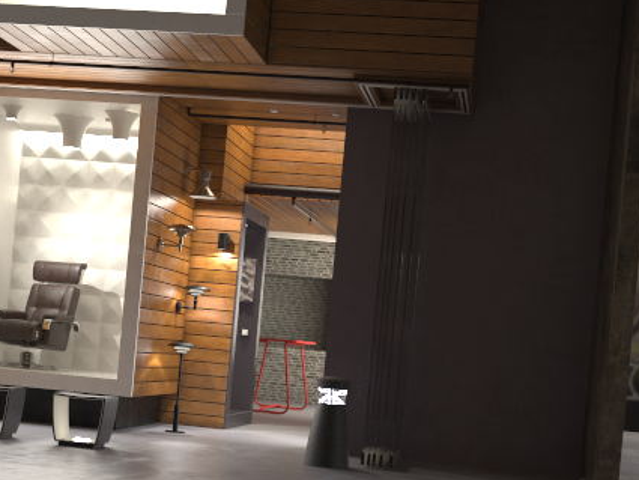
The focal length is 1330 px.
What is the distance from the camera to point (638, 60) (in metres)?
9.53

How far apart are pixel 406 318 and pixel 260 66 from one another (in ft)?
7.51

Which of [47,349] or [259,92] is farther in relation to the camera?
[47,349]

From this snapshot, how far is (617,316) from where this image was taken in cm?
939

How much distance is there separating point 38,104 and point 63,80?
0.65 meters

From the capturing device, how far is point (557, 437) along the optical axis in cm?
1131

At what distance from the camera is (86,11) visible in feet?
32.1

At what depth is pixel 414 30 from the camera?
10378 millimetres

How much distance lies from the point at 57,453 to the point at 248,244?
19.0ft

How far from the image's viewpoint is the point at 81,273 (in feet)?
43.3

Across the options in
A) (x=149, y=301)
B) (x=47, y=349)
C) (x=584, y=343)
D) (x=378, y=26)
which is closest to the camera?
(x=378, y=26)

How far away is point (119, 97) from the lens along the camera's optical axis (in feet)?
39.3

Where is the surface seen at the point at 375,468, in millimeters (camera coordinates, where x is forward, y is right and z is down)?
(10368, 438, 1795)

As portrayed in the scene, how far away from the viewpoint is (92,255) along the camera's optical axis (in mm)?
13599

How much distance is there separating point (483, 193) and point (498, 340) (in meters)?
1.28

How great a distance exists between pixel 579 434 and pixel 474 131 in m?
2.75

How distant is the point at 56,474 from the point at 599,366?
4352 millimetres

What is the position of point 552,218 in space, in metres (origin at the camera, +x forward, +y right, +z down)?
(11.50, 1.99, -0.17)

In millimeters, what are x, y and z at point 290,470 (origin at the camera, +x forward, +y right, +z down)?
(9603, -207, 1675)

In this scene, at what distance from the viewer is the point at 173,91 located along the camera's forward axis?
11.7m

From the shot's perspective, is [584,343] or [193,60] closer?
[193,60]

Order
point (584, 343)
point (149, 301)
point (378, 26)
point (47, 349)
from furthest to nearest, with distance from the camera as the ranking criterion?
point (47, 349)
point (149, 301)
point (584, 343)
point (378, 26)

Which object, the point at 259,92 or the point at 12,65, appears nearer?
the point at 12,65
